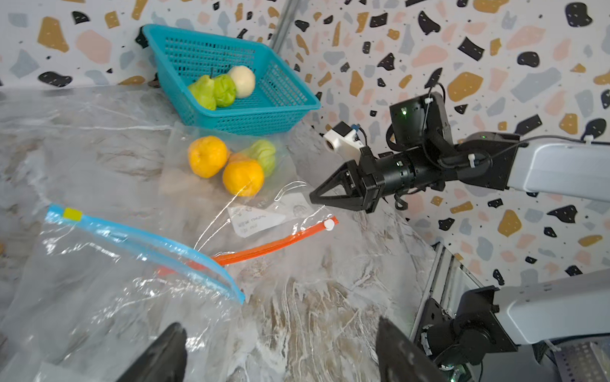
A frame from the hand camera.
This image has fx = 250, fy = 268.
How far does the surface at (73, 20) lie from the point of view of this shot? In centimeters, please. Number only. 38.7
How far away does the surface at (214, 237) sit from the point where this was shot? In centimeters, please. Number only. 40.2
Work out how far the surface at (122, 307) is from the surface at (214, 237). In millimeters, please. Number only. 150
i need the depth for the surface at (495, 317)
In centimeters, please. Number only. 40.2
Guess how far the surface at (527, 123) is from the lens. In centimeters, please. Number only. 59.1
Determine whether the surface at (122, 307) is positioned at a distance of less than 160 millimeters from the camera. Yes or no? no
